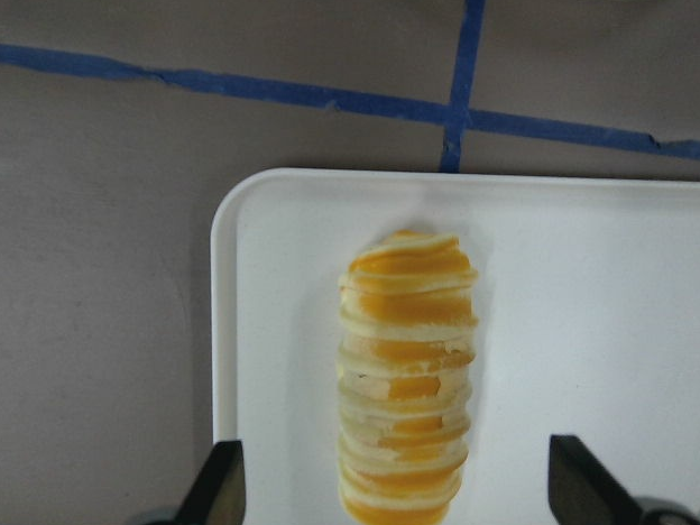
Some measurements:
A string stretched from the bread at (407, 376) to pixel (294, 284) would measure 72 mm.
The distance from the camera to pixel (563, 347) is 281 mm.
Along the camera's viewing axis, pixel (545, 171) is 263 mm out.
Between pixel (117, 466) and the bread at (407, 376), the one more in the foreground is the bread at (407, 376).
